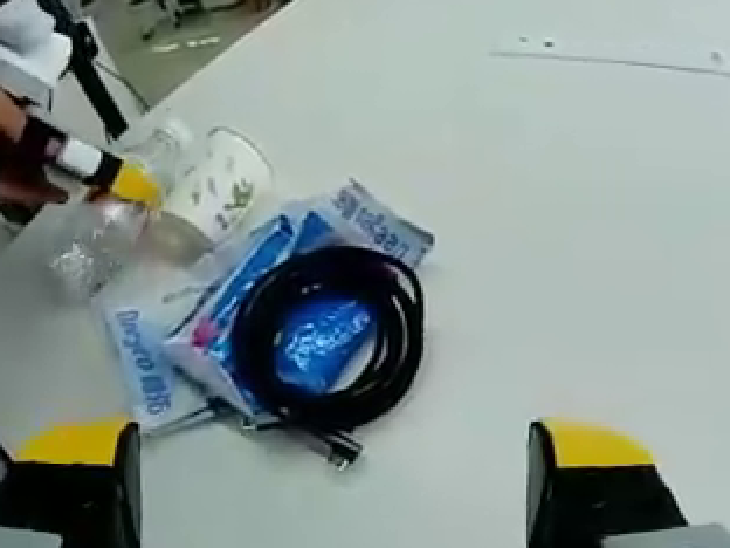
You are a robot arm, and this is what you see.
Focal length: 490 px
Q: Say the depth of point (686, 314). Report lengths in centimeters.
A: approx. 24.0 cm
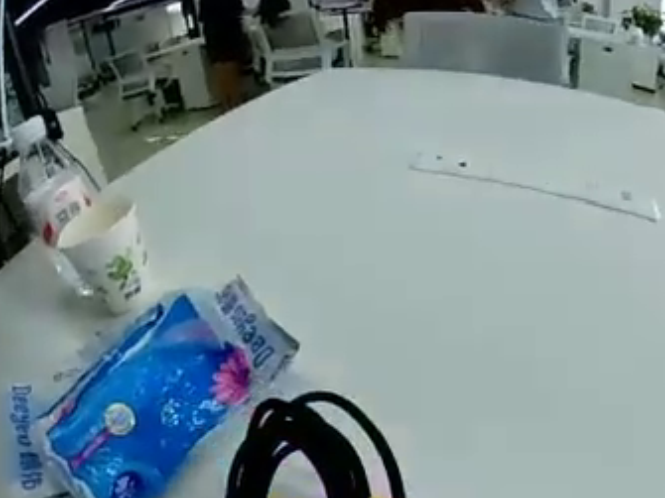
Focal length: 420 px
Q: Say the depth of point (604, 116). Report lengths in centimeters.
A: approx. 65.0 cm
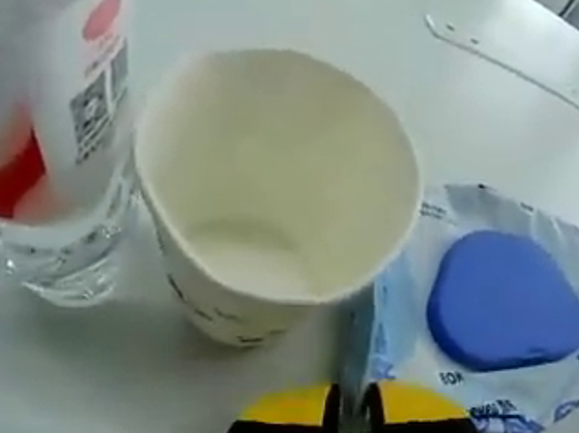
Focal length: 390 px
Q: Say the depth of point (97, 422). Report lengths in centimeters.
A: approx. 10.4 cm
